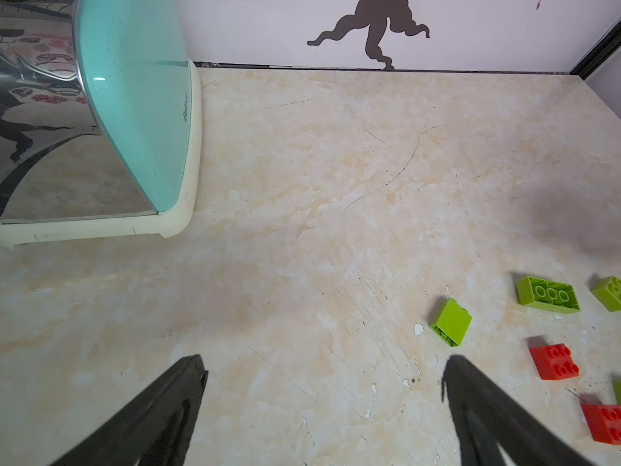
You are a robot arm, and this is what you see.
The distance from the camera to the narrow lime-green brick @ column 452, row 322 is 0.294 metres.
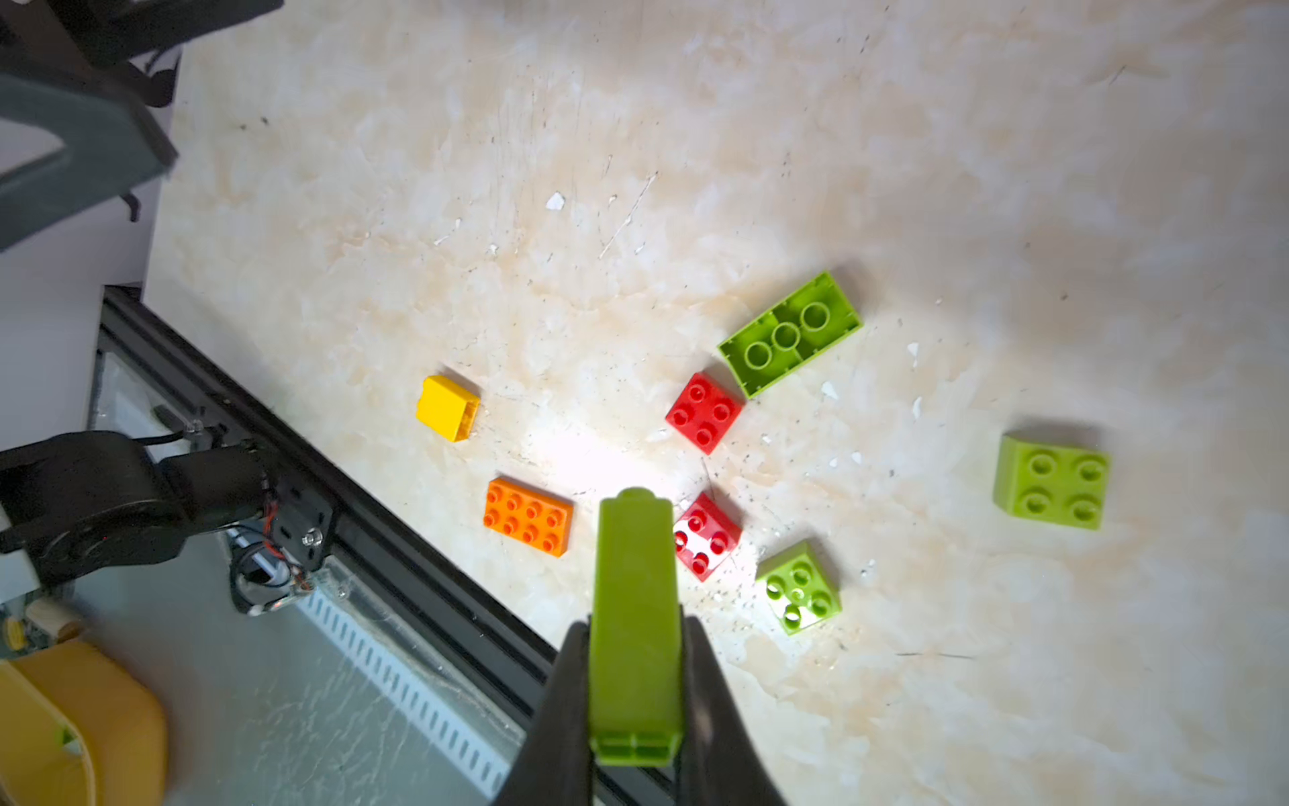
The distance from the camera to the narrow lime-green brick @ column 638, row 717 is 0.071 metres.
